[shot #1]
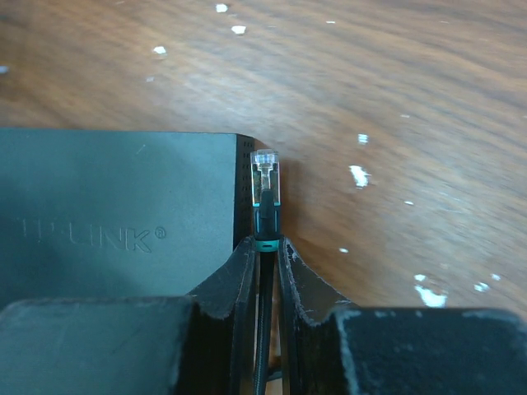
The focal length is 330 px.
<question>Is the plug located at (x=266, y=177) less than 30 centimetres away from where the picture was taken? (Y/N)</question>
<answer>Y</answer>
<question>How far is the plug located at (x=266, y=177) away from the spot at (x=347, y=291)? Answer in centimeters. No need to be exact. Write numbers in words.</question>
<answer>seven centimetres</answer>
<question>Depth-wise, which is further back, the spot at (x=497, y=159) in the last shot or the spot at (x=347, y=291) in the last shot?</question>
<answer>the spot at (x=347, y=291) in the last shot</answer>
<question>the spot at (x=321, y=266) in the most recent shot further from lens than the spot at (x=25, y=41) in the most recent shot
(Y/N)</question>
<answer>N</answer>
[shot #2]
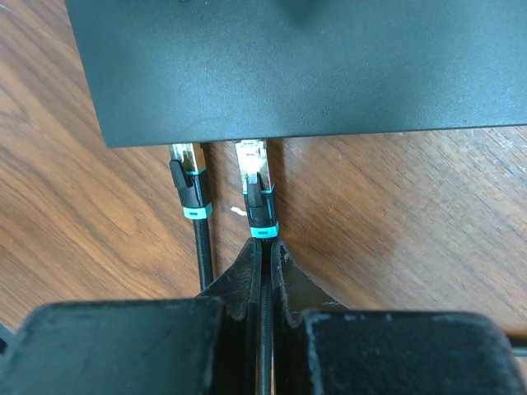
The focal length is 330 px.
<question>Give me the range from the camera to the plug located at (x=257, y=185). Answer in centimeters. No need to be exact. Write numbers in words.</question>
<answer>twelve centimetres</answer>
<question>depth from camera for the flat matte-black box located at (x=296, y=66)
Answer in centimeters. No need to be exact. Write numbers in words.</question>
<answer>ten centimetres</answer>
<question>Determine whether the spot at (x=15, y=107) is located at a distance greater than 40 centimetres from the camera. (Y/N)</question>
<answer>N</answer>
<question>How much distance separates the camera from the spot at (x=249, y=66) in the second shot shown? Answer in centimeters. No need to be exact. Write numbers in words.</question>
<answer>ten centimetres</answer>
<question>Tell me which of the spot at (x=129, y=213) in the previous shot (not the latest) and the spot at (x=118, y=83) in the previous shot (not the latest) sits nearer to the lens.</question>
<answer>the spot at (x=129, y=213) in the previous shot (not the latest)</answer>
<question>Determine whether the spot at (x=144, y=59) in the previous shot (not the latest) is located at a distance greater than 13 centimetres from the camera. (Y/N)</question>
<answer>Y</answer>
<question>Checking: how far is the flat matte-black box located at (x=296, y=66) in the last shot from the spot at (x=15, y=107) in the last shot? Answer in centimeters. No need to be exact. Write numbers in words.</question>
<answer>sixteen centimetres</answer>
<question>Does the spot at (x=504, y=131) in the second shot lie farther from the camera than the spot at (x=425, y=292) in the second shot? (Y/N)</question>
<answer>N</answer>
